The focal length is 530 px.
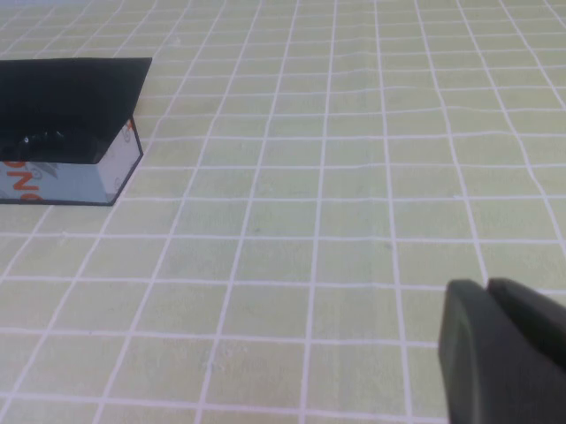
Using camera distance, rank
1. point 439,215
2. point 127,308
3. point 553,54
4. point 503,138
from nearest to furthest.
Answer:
point 127,308, point 439,215, point 503,138, point 553,54

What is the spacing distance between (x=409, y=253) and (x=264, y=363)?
0.115 meters

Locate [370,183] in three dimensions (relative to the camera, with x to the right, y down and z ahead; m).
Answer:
(0.068, -0.025, 0.381)

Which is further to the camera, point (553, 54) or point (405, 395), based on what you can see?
point (553, 54)

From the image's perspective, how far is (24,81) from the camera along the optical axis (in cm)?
42.6

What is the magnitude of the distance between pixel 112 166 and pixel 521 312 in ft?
1.072

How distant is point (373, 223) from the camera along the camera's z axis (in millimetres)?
348

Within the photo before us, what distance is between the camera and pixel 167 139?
440 mm

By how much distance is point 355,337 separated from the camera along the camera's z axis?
279 mm

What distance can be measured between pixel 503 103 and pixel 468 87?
3.8 centimetres

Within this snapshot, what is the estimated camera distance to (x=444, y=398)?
250 millimetres

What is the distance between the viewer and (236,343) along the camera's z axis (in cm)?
28.1

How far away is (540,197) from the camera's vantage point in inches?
14.11

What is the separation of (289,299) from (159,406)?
9.0cm

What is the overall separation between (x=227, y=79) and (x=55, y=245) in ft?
0.828

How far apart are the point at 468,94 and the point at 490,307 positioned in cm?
41.5

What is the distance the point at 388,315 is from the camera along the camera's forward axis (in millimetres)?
289

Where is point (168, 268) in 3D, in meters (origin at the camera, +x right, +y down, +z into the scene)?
(-0.065, 0.031, 0.326)

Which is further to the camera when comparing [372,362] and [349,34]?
[349,34]

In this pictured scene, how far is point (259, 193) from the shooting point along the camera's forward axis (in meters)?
0.378

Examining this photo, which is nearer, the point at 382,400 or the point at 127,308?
the point at 382,400

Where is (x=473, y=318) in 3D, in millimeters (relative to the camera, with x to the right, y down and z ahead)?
(36, 18, 97)

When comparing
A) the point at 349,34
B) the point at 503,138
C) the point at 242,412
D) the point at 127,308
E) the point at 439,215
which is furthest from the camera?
the point at 349,34
